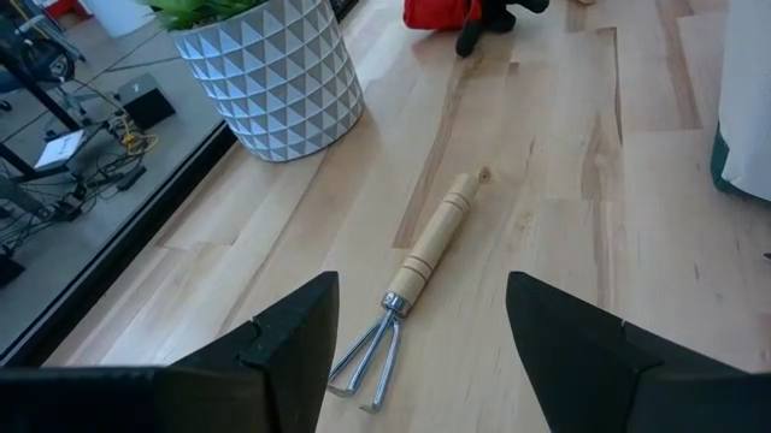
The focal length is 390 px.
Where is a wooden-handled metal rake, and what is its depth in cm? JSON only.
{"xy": [415, 283], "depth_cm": 21.3}
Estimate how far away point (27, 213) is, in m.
2.45
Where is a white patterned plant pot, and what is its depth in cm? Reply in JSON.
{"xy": [276, 73], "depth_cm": 30.1}
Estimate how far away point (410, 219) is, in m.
0.26
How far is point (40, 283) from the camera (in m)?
2.02
